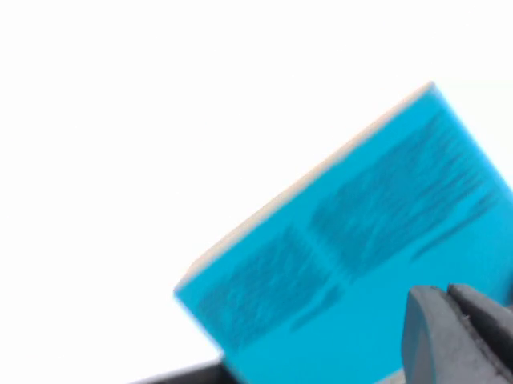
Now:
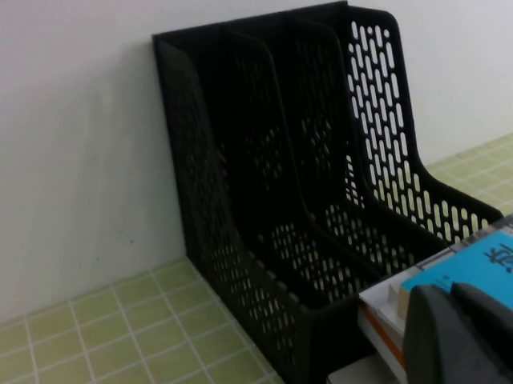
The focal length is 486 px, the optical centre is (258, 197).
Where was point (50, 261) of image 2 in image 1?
out of view
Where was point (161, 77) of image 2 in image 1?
out of view
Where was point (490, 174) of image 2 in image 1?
out of view
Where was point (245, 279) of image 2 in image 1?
out of view
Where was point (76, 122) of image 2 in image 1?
out of view
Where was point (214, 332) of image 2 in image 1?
out of view
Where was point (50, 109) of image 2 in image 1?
out of view
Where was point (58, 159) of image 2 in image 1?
out of view
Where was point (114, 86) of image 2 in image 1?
out of view
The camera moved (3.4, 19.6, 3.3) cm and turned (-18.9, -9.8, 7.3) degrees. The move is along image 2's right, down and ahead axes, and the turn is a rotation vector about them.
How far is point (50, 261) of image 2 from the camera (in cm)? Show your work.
Match in image 1: out of view, so can't triangulate
Depth ≈ 56.4 cm
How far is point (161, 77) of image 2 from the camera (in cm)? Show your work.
Match in image 1: out of view, so can't triangulate
Depth ≈ 52.4 cm
